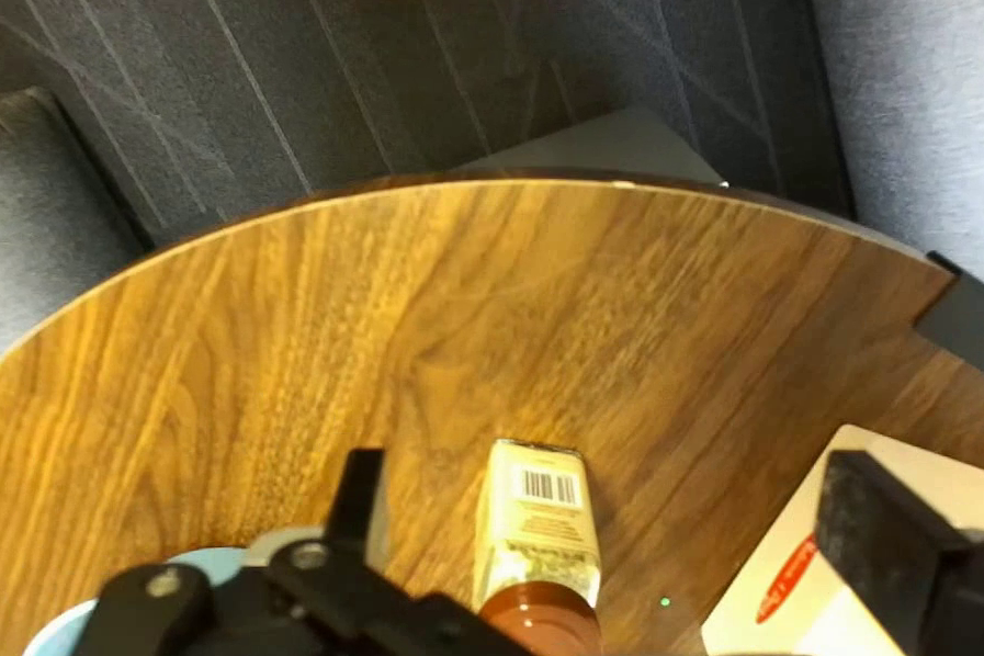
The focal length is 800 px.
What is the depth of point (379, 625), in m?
0.092
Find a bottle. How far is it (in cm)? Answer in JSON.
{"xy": [538, 542], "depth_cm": 29.9}
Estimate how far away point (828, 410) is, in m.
0.349
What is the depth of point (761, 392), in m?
0.347
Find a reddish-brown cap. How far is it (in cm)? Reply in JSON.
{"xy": [538, 611], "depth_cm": 27.2}
